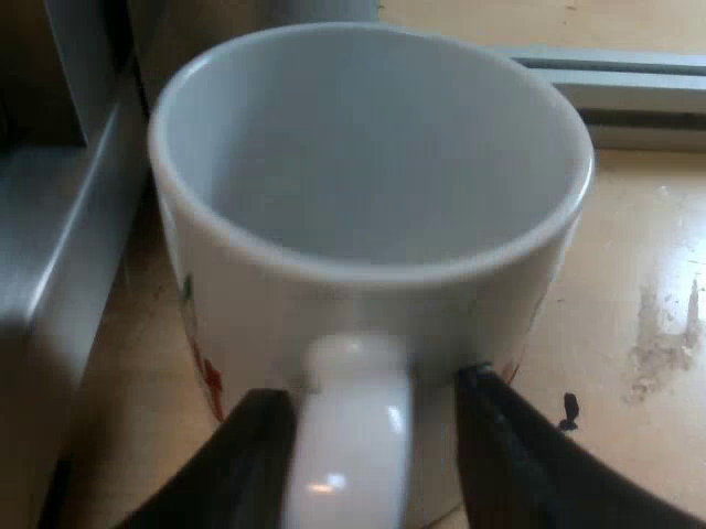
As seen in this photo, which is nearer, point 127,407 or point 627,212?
point 127,407

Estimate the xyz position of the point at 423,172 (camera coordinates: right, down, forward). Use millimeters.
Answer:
(15, -27, 171)

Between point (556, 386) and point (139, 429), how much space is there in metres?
0.122

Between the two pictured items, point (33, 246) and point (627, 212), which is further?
point (627, 212)

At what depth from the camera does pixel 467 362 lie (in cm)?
12.2

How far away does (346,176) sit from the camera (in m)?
0.177

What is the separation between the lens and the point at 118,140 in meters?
0.207

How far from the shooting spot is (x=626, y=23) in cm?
37.9

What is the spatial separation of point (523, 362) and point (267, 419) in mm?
122

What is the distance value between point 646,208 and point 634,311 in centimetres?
5.8

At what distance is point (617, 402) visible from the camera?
0.203 meters

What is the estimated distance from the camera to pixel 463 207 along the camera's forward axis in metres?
0.167

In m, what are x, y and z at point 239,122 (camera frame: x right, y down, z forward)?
(-0.028, -0.035, 0.152)

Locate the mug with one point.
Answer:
(364, 165)

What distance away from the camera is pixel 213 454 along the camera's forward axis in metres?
0.098

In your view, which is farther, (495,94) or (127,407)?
(127,407)

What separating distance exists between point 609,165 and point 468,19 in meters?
0.137

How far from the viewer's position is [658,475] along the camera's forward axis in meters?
0.187
